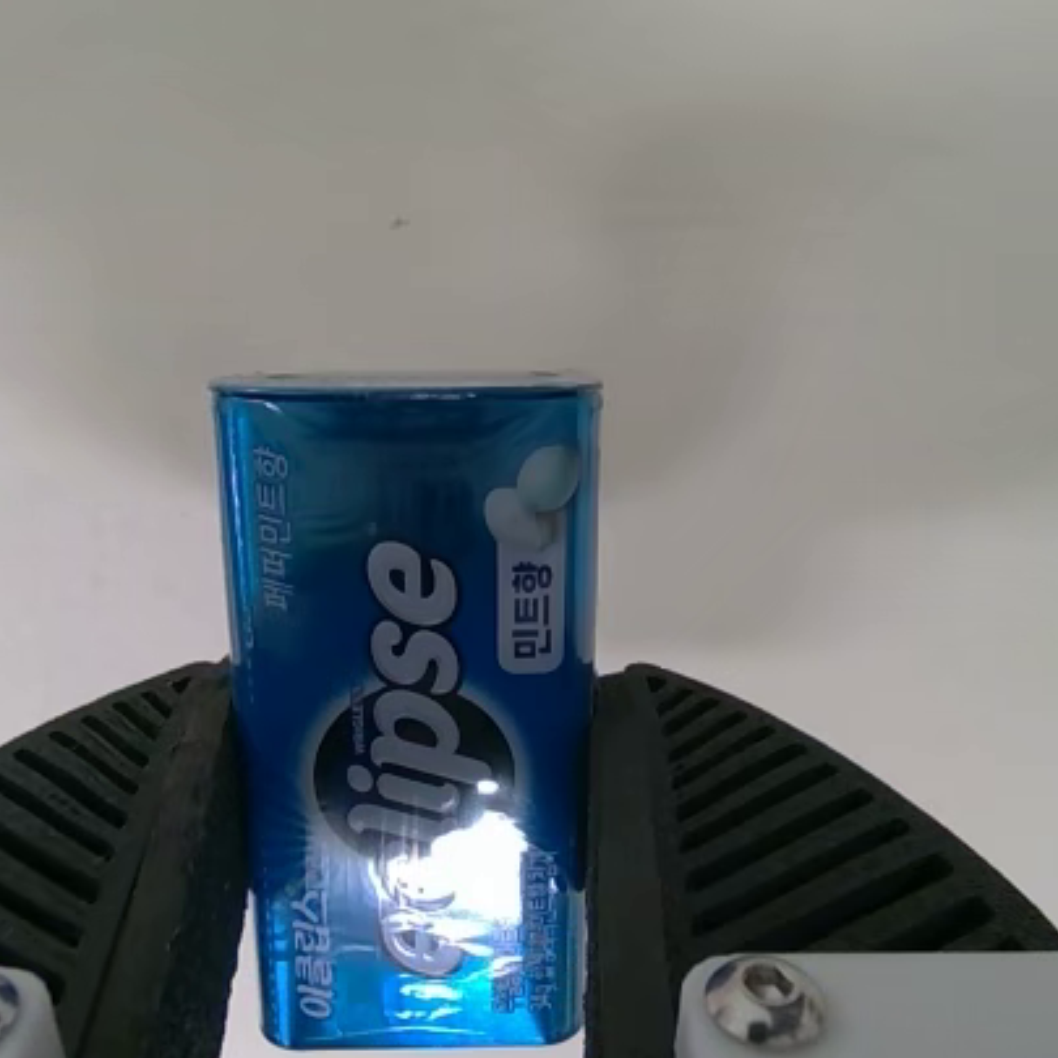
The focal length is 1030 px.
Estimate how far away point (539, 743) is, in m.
0.106
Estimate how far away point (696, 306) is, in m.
0.170
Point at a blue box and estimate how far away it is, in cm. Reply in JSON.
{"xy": [408, 521], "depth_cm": 9.9}
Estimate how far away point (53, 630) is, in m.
0.181
